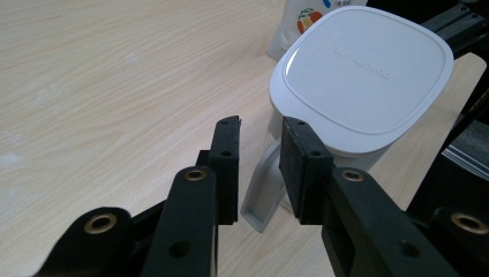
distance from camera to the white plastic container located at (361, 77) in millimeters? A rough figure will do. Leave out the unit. 133
